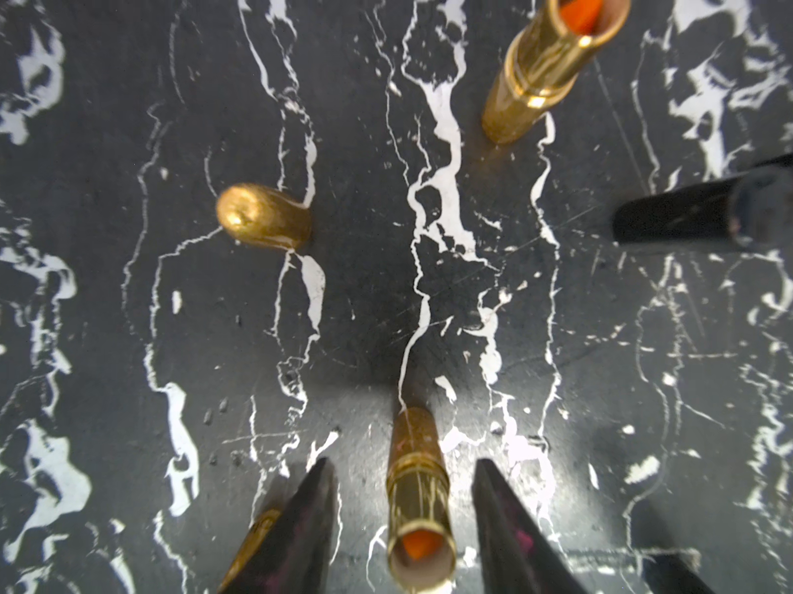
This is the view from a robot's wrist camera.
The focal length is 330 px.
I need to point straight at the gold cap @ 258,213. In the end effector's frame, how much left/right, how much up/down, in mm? The gripper should go 42 millimetres to the left and 64 millimetres up.
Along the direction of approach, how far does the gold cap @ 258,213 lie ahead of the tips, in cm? Around 3.1 centimetres to go.
